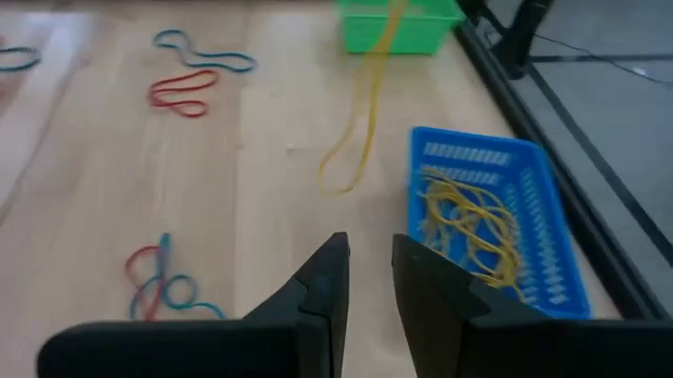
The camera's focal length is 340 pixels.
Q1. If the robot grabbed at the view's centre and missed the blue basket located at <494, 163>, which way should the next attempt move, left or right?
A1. right

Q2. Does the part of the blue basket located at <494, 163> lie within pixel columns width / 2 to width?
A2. yes

